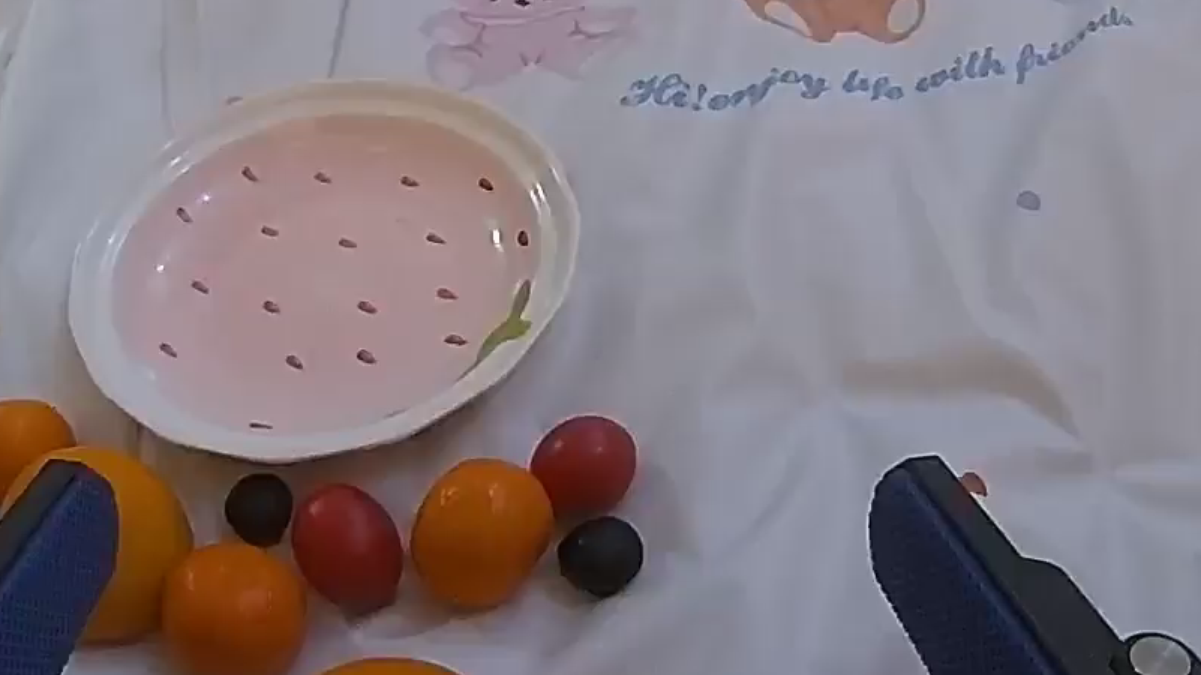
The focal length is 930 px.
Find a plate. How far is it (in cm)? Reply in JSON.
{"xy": [173, 410], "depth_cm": 29.8}
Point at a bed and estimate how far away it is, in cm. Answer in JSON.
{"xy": [982, 290], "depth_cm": 30.4}
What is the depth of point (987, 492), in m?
0.242
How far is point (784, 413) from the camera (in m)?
0.287
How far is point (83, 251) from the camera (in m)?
0.352
